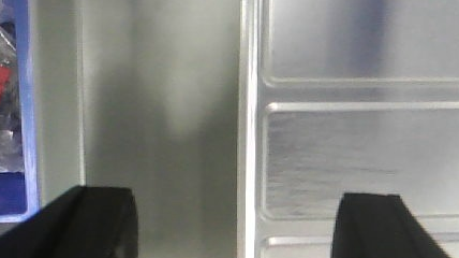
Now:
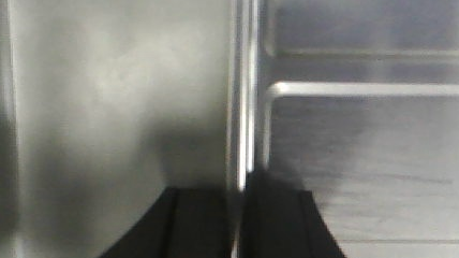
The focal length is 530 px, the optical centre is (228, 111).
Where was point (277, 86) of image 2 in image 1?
[270, 105]
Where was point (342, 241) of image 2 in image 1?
[320, 218]
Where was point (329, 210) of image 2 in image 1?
[311, 195]
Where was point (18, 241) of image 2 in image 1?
hidden
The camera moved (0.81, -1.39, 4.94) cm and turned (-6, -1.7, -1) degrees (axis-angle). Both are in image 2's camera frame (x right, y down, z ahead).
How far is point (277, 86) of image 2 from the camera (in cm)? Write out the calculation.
Same point in image 1: (270, 105)
Lens distortion: small
Without the rotation = (270, 105) rotated by (6, 1.7, 1) degrees = (287, 50)
Shift in y = 50 - 86 = -36 px
Pixels from centre = 50 - 111 = -61 px
Depth = (focal length * move down - pixels from centre * move ahead) / shift = (530 * (-1.39) - (-61) * 4.94) / (-36) = (-736.7 - (-301.34)) / (-36) = -435.36 / (-36) = 12.1 cm
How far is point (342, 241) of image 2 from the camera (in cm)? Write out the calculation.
Same point in image 1: (320, 218)
Lens distortion: small
Without the rotation = (320, 218) rotated by (6, 1.7, 1) degrees = (333, 163)
Shift in y = 163 - 241 = -78 px
Pixels from centre = 163 - 111 = 52 px
Depth = (focal length * move down - pixels from centre * move ahead) / shift = (530 * (-1.39) - 52 * 4.94) / (-78) = (-736.7 - 256.88) / (-78) = -993.58 / (-78) = 12.7 cm
